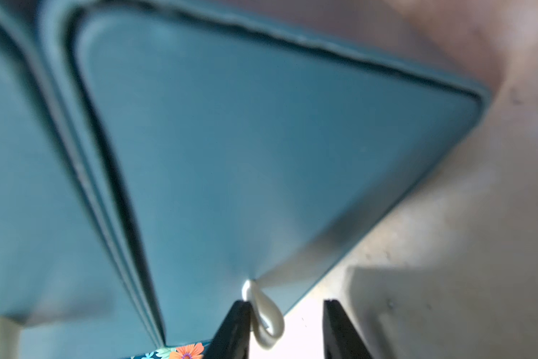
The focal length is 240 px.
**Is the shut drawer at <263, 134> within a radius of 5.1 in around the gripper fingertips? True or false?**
true

